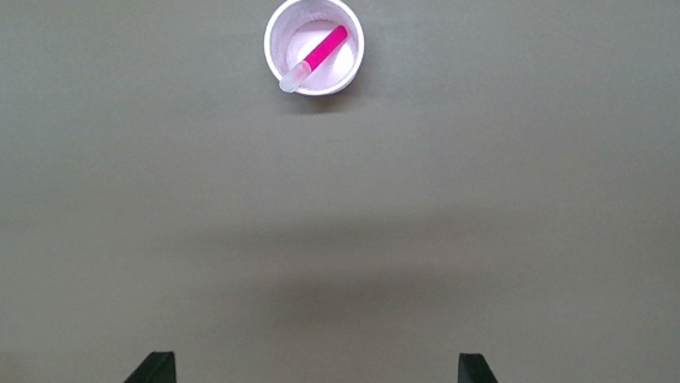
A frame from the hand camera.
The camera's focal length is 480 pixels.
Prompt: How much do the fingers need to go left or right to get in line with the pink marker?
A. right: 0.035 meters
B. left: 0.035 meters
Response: B

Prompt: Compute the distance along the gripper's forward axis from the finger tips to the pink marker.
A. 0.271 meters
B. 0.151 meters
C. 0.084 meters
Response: A

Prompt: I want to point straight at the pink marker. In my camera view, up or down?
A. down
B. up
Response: B

